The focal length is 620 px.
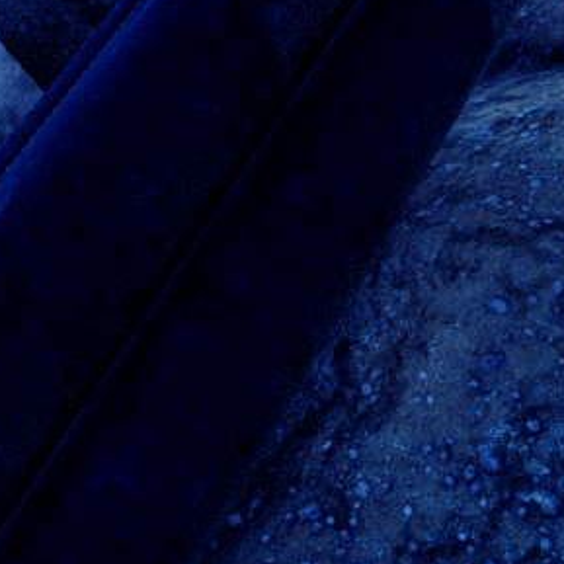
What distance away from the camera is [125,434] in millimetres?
2107

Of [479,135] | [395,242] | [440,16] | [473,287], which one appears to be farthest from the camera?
[479,135]

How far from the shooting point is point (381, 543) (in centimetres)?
279

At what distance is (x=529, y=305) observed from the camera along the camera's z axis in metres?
3.09

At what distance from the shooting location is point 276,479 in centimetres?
309

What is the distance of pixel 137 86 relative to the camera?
200 cm

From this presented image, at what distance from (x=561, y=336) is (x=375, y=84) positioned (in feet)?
4.64

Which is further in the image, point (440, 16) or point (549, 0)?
point (549, 0)

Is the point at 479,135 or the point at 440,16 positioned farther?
the point at 479,135

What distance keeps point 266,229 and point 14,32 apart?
13.9 ft

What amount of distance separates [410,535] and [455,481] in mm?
303

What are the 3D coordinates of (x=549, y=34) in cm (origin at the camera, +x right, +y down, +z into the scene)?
(214, -203, 531)

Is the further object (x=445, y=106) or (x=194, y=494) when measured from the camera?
(x=445, y=106)

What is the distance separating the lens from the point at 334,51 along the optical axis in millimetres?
2721

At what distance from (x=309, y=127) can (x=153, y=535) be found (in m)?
1.62

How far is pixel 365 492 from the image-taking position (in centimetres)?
291

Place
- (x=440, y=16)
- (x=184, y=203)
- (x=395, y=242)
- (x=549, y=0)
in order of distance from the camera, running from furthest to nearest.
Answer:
(x=549, y=0) → (x=395, y=242) → (x=440, y=16) → (x=184, y=203)

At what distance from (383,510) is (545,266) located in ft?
4.54

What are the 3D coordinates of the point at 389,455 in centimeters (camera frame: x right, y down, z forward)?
(47, 79, 297)

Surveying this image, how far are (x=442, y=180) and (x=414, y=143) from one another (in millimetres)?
1300

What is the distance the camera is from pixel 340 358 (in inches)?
135

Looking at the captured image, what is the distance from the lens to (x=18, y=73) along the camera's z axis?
4.15 m

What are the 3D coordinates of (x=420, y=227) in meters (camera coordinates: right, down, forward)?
(0.74, -0.31, 3.55)
